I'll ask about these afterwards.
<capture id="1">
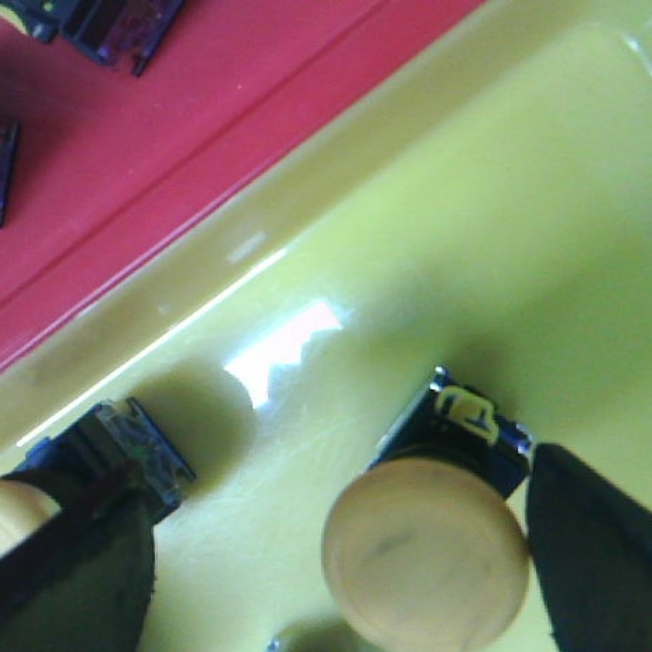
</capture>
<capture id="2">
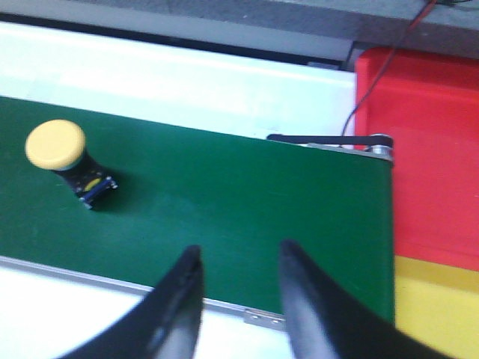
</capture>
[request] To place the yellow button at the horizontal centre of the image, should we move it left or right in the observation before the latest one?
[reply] left
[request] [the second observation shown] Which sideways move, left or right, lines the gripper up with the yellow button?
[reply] left
